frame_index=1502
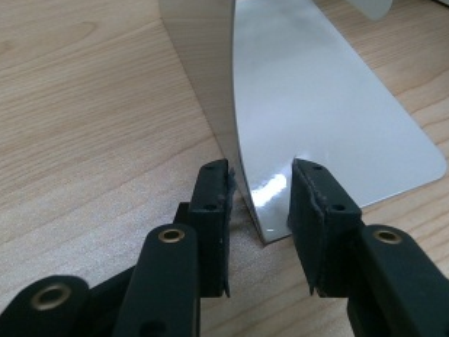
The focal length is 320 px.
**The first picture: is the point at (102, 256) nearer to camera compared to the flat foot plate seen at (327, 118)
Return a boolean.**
True

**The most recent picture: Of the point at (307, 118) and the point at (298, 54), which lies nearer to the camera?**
The point at (307, 118)

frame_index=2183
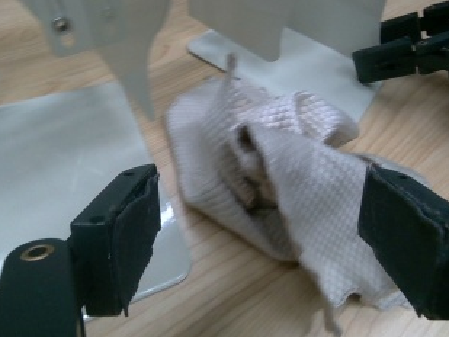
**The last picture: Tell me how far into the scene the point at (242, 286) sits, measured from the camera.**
0.143m

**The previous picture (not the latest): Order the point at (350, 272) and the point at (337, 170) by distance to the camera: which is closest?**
The point at (350, 272)

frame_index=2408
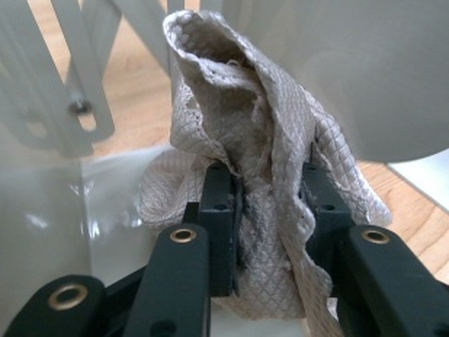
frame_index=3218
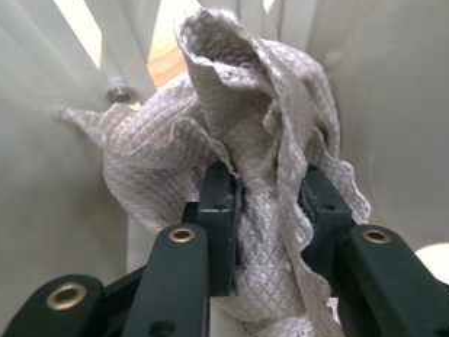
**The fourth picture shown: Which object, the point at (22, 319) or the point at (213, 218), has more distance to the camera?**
The point at (213, 218)

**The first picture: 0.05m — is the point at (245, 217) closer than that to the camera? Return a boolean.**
False

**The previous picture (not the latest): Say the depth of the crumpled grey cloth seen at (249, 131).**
0.091m

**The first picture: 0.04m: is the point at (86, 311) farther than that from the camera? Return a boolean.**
True

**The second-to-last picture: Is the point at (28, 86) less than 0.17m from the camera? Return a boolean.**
True

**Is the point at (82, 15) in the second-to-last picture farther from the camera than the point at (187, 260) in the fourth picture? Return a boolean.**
True

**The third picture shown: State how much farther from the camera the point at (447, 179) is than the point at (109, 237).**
0.041m

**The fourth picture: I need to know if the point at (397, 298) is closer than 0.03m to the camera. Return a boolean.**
False

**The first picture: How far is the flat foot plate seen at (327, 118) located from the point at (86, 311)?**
0.117m

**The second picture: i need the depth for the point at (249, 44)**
0.214m

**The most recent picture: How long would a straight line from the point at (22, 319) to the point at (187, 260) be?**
0.029m

